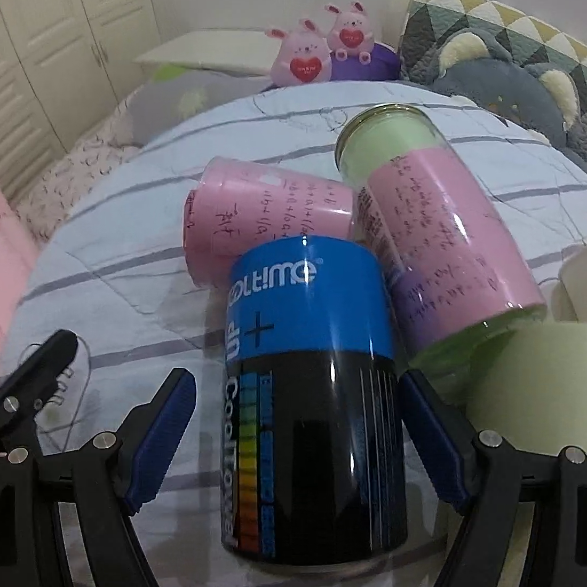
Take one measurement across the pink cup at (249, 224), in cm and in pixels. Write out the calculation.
Real size: about 7.0 cm
Opposite edges: (183, 219), (351, 233)
Size in pixels = sqrt((351 - 183)^2 + (233 - 219)^2) = 169 px
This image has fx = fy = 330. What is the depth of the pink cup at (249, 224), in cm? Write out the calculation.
Distance from the camera = focal length * real size / size in pixels = 330 * 7.0 / 169 = 13.7 cm
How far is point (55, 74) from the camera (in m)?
1.007
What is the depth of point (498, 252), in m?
0.110
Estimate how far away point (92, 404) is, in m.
0.144
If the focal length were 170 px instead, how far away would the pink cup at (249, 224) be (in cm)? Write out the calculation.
Distance from the camera = focal length * real size / size in pixels = 170 * 7.0 / 169 = 7.0 cm
